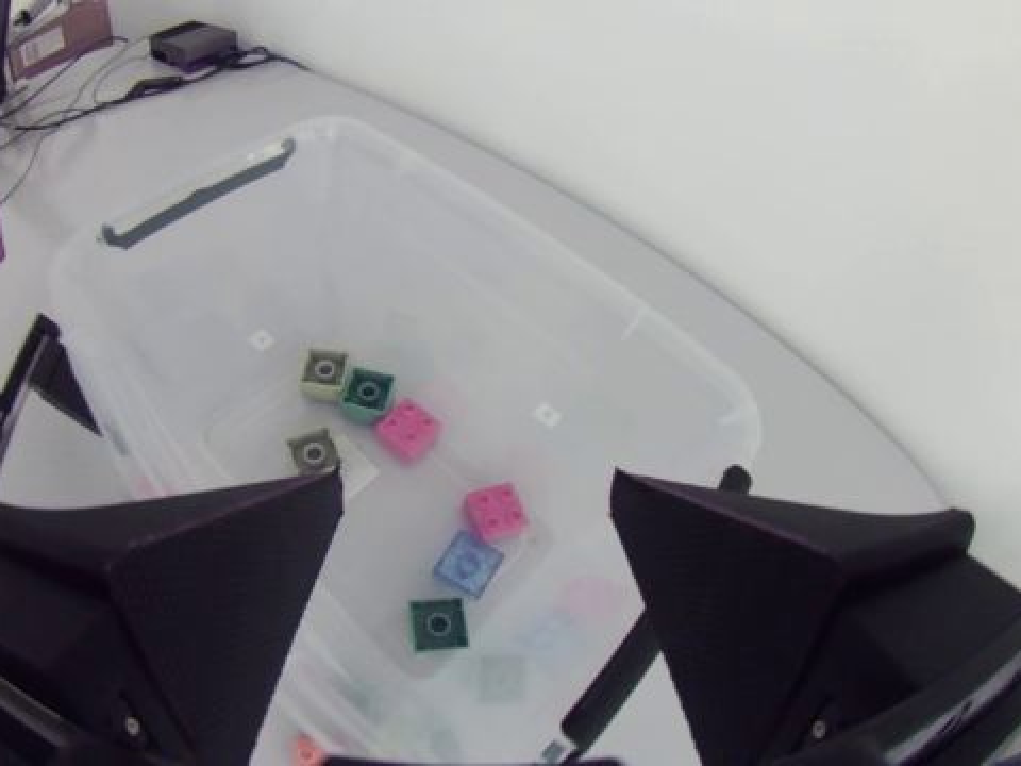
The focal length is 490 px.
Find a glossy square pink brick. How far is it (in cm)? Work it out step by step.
Pixel: (409, 428)
Edge pixels: (389, 412), (427, 449)
Size in pixels = √((427 − 389)² + (449 − 412)²) = 53 px
Real size ≈ 3.5 cm
Distance = focal length × real size ÷ size in pixels = 490 × 3.5 ÷ 53 = 32.4 cm
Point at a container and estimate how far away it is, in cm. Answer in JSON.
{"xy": [320, 245], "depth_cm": 30.0}
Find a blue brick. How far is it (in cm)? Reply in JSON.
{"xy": [466, 567], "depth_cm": 26.5}
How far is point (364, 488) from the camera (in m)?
0.30
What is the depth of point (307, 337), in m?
0.36
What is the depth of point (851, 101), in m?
0.29
